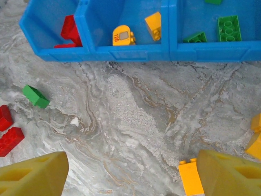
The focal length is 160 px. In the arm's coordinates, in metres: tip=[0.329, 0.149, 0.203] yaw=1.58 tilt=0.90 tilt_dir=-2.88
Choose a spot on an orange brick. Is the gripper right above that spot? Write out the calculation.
Orange brick: at (189, 177)
Where the gripper would land: (167, 164)
Error right in the image ≈ 0.032 m
Error up in the image ≈ -0.017 m
Image right, in the arm's axes = (cos(yaw), sin(yaw)) = (cos(1.58), sin(1.58)) = (-0.009, 1.000)
Image up, in the arm's axes = (-sin(yaw), cos(yaw)) = (-1.000, -0.009)
Move = error right × image right + error up × image up = 0.032 × (-0.009, 1.000) + (-0.017) × (-1.000, -0.009) = (0.017, 0.032) m
Goal = tip + move = (0.329, 0.149) + (0.017, 0.032) = (0.346, 0.181) m
Length of the move = √(0.017² + 0.032²) = 0.036 m
Lined up (within 0.02 m)? 0.036 ≥ 0.02, so no
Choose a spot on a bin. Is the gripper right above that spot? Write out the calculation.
Bin: at (134, 53)
Where the gripper would land: (167, 164)
Error right in the image ≈ -0.033 m
Error up in the image ≈ 0.187 m
Image right, in the arm's axes = (cos(yaw), sin(yaw)) = (cos(1.58), sin(1.58)) = (-0.009, 1.000)
Image up, in the arm's axes = (-sin(yaw), cos(yaw)) = (-1.000, -0.009)
Move = error right × image right + error up × image up = -0.033 × (-0.009, 1.000) + 0.187 × (-1.000, -0.009) = (-0.187, -0.035) m
Goal = tip + move = (0.329, 0.149) + (-0.187, -0.035) = (0.142, 0.114) m
Length of the move = √((-0.187)² + (-0.035)²) = 0.190 m
Lined up (within 0.02 m)? 0.190 ≥ 0.02, so no
